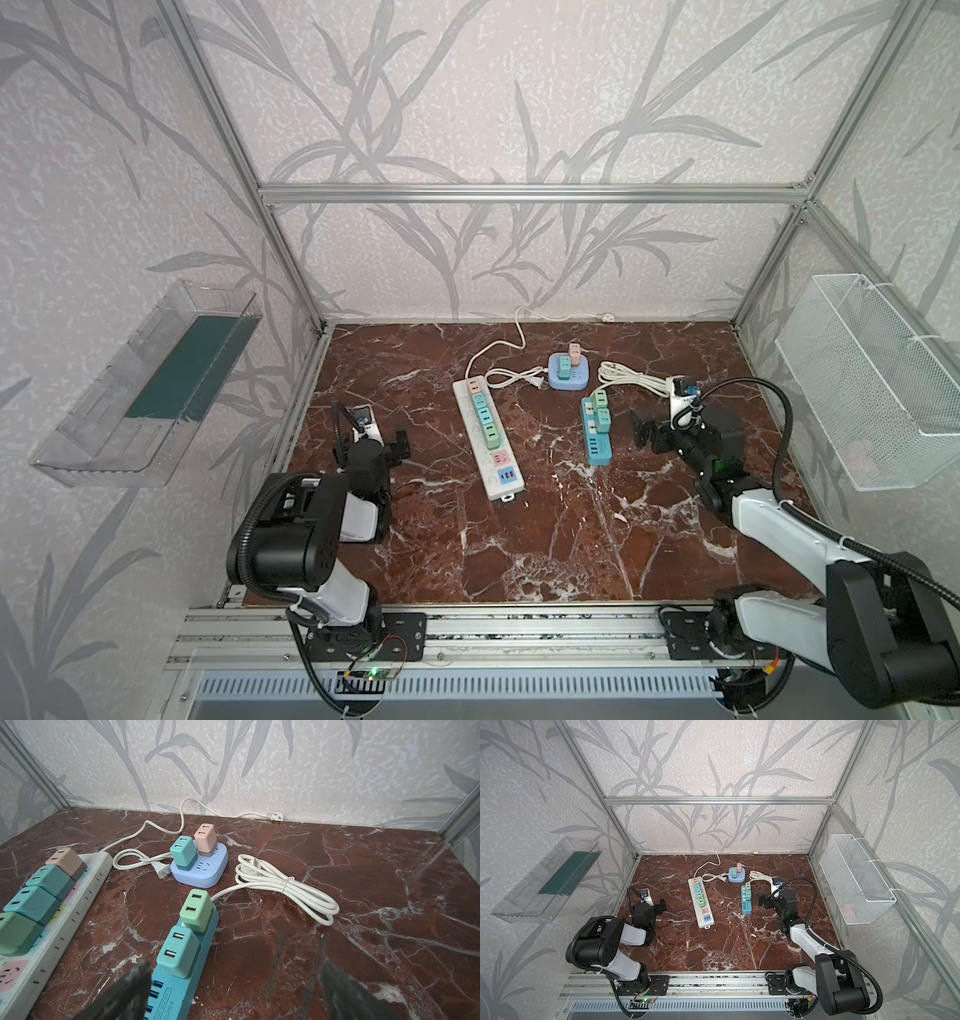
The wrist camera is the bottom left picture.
From the current fingertip position, the blue strip at column 168, row 1000 is reached by moving 7.0 centimetres to the left, 11.8 centimetres down and 4.6 centimetres forward.
Relative to the end effector, the green plug at column 196, row 912 falls on the left.
From the hand's current position, the lilac socket at column 208, row 873 is to the left.
The lateral shift required before the jaws line up with the teal plug at column 178, row 951 is 5.6 centimetres to the left.
The green plug at column 196, row 912 lies ahead of the gripper tips, along the gripper axis, by 10.0 centimetres.
Taken left-right from the claw, the loose two-pin plug at column 161, row 871 is located 14.2 centimetres to the left.
